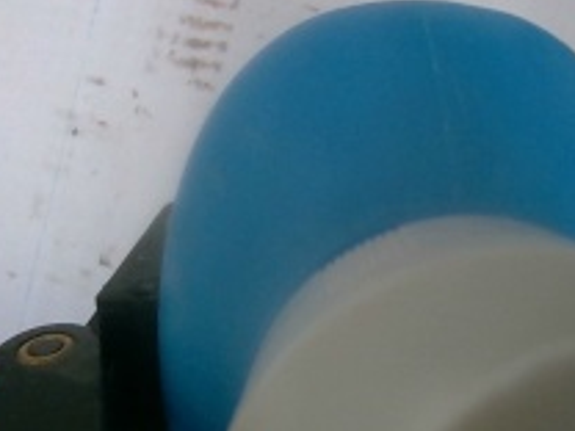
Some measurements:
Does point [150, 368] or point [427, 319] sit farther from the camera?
point [150, 368]

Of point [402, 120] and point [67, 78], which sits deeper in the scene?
point [67, 78]

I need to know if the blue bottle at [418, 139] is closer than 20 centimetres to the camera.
yep

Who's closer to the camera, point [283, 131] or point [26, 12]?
point [283, 131]

